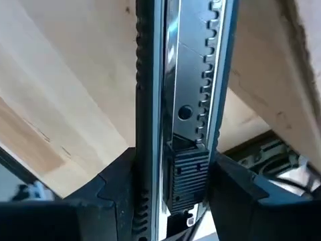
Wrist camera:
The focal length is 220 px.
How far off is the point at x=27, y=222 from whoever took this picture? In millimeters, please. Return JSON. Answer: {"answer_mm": 34}
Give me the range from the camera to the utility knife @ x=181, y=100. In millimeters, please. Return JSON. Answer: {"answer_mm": 72}
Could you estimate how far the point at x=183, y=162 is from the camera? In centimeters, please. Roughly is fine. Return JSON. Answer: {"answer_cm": 8}
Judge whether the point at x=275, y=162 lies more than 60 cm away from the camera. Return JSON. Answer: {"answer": false}
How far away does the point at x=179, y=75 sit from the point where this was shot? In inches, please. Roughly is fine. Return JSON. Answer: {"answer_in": 3}
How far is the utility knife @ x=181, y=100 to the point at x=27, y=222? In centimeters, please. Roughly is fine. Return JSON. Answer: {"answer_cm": 5}
